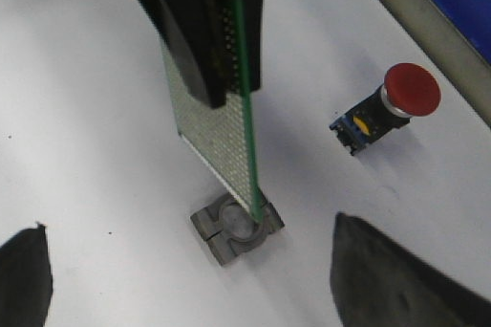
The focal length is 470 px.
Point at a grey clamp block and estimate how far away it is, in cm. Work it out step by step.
Position in the image: (222, 223)
Edges: (221, 197), (254, 248)
Apparent span = √((254 − 221)² + (248 − 197)²) = 61 px
Physical span ≈ 3.8 cm
Depth = focal length × physical span / apparent span = 470 × 3.8 / 61 = 29.3 cm
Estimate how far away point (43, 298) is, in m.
0.110
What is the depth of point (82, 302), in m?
0.276
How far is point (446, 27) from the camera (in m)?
0.386
